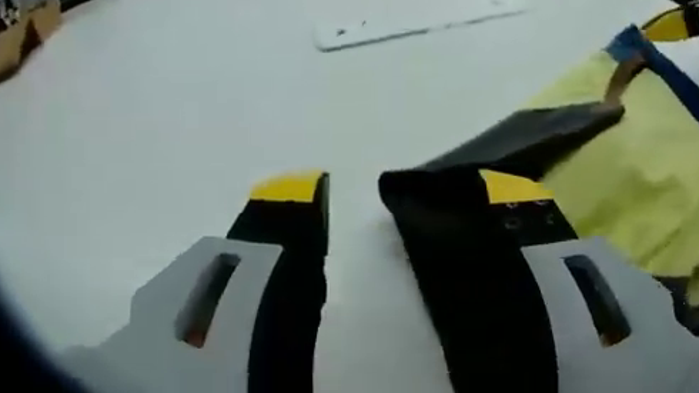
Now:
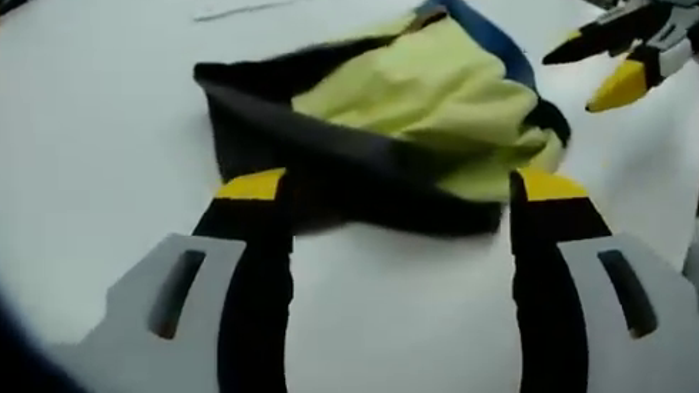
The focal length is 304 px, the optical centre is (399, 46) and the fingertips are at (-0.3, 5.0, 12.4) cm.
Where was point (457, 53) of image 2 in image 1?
[689, 134]
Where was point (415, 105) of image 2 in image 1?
[676, 218]
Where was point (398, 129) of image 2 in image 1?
[677, 261]
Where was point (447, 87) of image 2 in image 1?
out of view
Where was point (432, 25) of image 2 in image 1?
[637, 81]
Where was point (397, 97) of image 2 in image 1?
[649, 204]
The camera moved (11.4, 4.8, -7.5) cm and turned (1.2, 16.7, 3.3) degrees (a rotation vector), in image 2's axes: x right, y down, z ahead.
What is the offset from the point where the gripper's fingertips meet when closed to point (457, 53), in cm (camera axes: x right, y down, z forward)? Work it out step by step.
Match in image 1: (689, 134)
Lens distortion: too large to triangulate
Estimated depth ≈ 25.5 cm
Right of the camera = (x − centre x) × depth ÷ focal length = (457 − 399) × 25.5 ÷ 304 = 4.9 cm
Down from the camera = (y − centre y) × depth ÷ focal length = (53 − 46) × 25.5 ÷ 304 = 0.6 cm
Offset = (right, down, depth) − fingertips = (4.9, 0.6, 25.5) − (-0.3, 5.0, 12.4) = (5.2, -4.4, 13.1) cm
Between the fingers? no
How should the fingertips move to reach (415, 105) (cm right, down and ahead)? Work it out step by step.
Match in image 1: (676, 218)
Lens distortion: too large to triangulate
Estimated depth ≈ 20.2 cm
Right of the camera = (x − centre x) × depth ÷ focal length = (415 − 399) × 20.2 ÷ 304 = 1.1 cm
Down from the camera = (y − centre y) × depth ÷ focal length = (105 − 46) × 20.2 ÷ 304 = 3.9 cm
Offset = (right, down, depth) − fingertips = (1.1, 3.9, 20.2) − (-0.3, 5.0, 12.4) = (1.4, -1.1, 7.8) cm
Between the fingers? no
